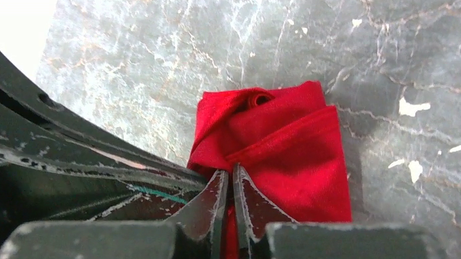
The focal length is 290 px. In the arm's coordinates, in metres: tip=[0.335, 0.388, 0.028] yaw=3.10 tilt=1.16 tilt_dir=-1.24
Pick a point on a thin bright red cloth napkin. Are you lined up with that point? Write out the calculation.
Thin bright red cloth napkin: pixel (267, 130)
Going straight down, the gripper lands at: (230, 171)
Error right in the picture ≈ 0.022 m
Error up in the picture ≈ 0.019 m
Picture right, in the arm's axes = (cos(yaw), sin(yaw)) = (cos(3.10), sin(3.10)) = (-0.999, 0.042)
Picture up, in the arm's axes = (-sin(yaw), cos(yaw)) = (-0.042, -0.999)
Move = error right * picture right + error up * picture up = 0.022 * (-0.999, 0.042) + 0.019 * (-0.042, -0.999) = (-0.023, -0.018) m
New position = tip + move = (0.335, 0.388) + (-0.023, -0.018) = (0.312, 0.370) m
Length of the move = sqrt((-0.023)^2 + (-0.018)^2) = 0.029 m
Lined up (within 0.02 m)? 0.029 >= 0.02, so no
